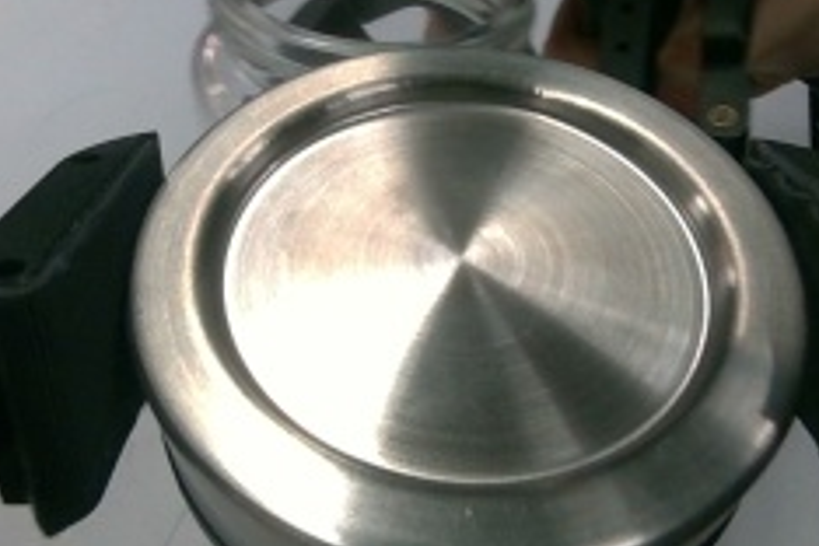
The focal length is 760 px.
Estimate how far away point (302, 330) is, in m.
0.08
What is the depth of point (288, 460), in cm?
7.0
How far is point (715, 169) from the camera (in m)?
0.09
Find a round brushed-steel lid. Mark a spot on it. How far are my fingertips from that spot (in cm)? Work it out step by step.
Where the fingertips would meet: at (436, 223), depth ≈ 10.8 cm
Round brushed-steel lid: at (470, 309), depth ≈ 8.0 cm
Ahead = object depth - fingertip depth = 8.0 - 10.8 = -2.8 cm
Right of the fingertips ≈ 0.2 cm
Down from the fingertips ≈ 1.0 cm
Total distance = √(ahead² + right² + down²) = √((-2.8)² + 0.2² + 1.0²) = 3.0 cm
